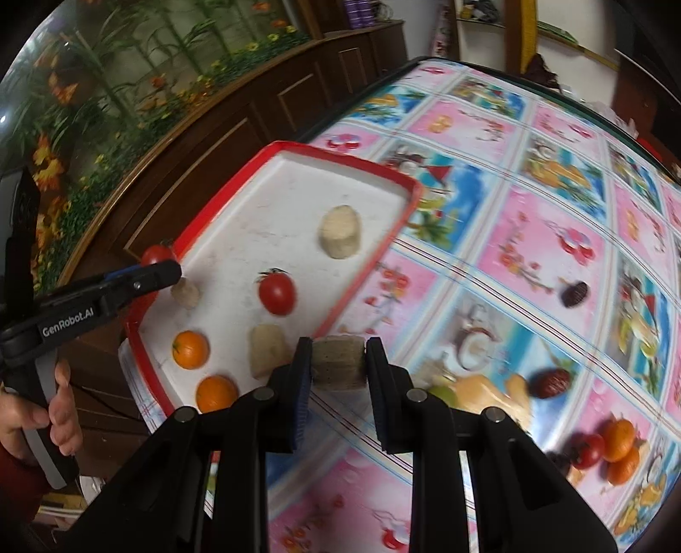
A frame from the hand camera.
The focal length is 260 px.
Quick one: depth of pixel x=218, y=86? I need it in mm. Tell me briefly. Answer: Around 691 mm.
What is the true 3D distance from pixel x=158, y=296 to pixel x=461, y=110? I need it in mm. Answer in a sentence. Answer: It comes to 475 mm.
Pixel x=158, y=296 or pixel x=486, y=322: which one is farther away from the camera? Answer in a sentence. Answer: That would be pixel x=158, y=296.
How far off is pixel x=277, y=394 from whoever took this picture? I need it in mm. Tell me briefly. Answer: 76 mm from the camera.
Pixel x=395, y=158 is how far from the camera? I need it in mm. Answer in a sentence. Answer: It's about 268 mm away.
